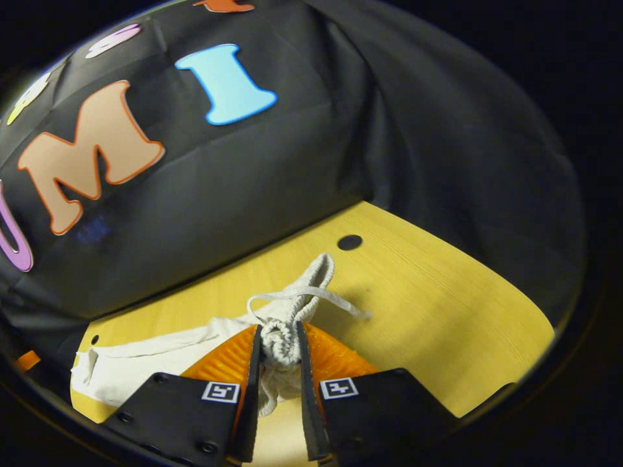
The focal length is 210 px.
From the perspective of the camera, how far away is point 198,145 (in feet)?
1.073

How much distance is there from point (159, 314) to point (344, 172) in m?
0.592

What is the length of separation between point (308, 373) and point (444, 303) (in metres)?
0.256

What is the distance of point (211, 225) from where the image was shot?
1.334ft

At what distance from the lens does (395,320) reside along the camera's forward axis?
0.801ft

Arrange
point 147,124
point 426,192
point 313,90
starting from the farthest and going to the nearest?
point 426,192
point 313,90
point 147,124

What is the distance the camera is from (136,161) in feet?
0.920

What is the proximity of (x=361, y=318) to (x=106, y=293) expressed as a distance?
2.152 ft

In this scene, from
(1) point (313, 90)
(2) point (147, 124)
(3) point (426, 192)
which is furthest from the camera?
(3) point (426, 192)

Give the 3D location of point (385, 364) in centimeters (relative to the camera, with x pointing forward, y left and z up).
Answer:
(19.0, -9.7, -17.3)

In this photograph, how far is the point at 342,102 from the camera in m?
0.429

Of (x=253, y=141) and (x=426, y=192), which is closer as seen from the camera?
(x=253, y=141)

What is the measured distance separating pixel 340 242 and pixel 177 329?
1.280 ft

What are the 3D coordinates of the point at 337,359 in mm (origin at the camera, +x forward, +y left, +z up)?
(88, -16, -72)

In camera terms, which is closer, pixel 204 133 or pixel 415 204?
pixel 204 133

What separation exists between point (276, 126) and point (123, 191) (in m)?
0.360

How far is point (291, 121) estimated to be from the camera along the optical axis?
38.7 centimetres

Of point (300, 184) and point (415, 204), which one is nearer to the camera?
point (300, 184)

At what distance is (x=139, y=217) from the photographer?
0.328 m

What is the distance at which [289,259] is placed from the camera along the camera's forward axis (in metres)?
0.430

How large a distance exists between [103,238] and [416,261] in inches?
25.89

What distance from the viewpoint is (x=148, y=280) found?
39.4cm

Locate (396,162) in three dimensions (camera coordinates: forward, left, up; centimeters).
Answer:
(59.4, -28.1, 25.4)
